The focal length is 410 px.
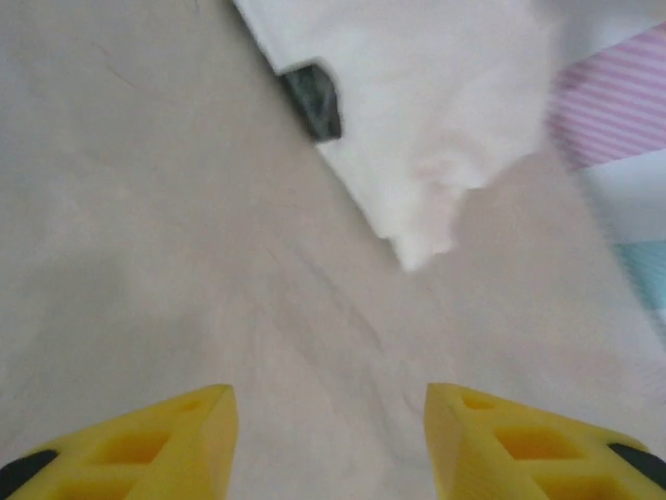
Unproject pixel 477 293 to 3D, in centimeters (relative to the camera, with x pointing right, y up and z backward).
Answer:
(9.7, -2.7, -26.3)

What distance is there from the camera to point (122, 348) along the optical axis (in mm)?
158

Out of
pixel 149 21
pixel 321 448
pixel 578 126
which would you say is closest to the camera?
pixel 149 21

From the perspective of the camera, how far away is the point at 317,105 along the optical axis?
194 millimetres

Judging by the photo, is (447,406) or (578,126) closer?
(447,406)

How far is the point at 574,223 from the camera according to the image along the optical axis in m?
0.330

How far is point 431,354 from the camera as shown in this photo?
9.44 inches

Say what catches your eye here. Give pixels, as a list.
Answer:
- inside-out t-shirt (427, 104)

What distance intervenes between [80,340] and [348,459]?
0.450 ft

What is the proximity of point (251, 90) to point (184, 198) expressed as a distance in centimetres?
6.2

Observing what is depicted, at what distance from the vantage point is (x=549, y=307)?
0.996 ft

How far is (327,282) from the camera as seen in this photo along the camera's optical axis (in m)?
0.207

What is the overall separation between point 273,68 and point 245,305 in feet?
0.381

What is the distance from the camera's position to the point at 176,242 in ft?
0.562

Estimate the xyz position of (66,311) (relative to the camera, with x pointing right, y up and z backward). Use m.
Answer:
(-0.096, -0.022, -0.150)

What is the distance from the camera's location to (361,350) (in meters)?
0.215

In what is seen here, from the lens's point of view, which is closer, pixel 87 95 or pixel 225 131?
pixel 87 95

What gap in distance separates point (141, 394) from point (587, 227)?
0.351 m
